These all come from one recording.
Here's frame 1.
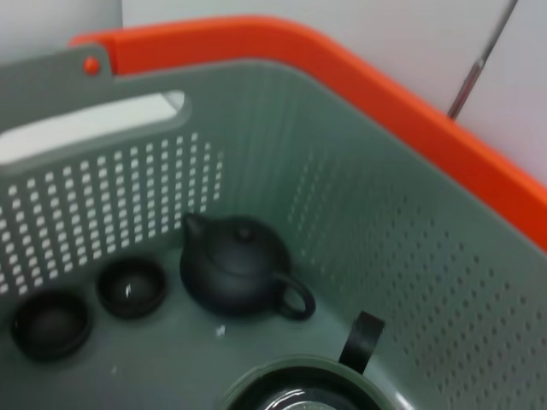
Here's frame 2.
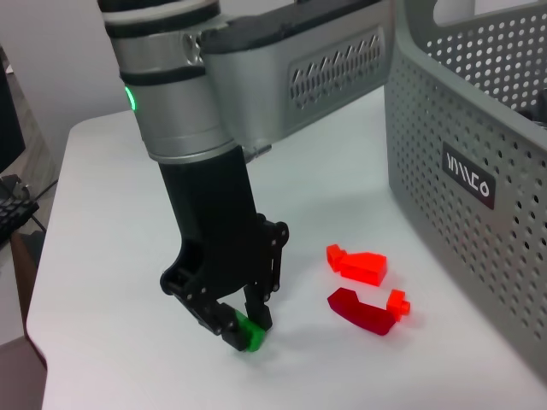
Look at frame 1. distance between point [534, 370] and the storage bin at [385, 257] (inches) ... 4.0
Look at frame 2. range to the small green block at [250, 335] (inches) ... 13.9
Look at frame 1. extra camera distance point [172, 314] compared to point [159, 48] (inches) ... 3.6
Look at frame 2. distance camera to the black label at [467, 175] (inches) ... 12.0
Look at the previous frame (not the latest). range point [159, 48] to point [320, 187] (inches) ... 5.3
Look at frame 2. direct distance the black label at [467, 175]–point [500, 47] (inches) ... 9.3
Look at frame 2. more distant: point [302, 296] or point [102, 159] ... point [102, 159]
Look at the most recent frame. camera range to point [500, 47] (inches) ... 18.9
